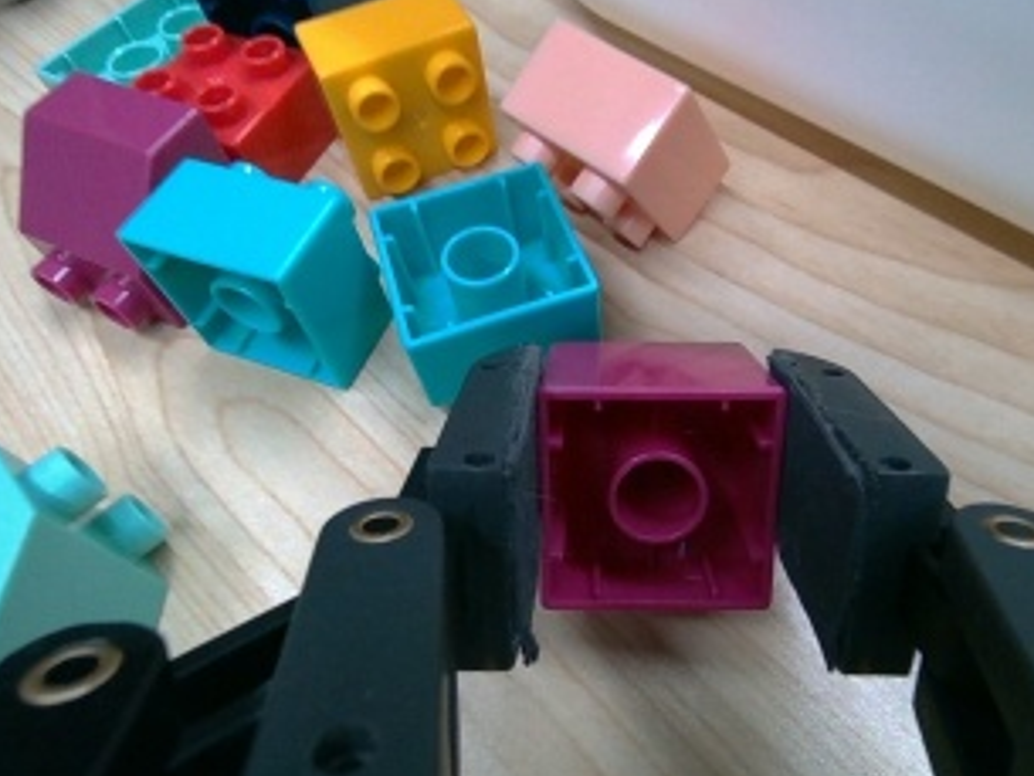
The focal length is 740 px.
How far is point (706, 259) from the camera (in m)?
0.15
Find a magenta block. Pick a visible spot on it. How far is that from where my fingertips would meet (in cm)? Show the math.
Where the fingertips would meet: at (653, 429), depth: about 11.2 cm
Magenta block: at (110, 137), depth: about 12.8 cm
Forward = object depth - fingertip depth = 12.8 - 11.2 = 1.6 cm
Right of the fingertips: about -9.4 cm
Down from the fingertips: about -5.0 cm
Distance = sqrt(forward^2 + right^2 + down^2) = sqrt(1.6^2 + (-9.4)^2 + (-5.0)^2) = 10.8 cm
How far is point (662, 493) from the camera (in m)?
0.10
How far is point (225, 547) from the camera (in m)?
0.12
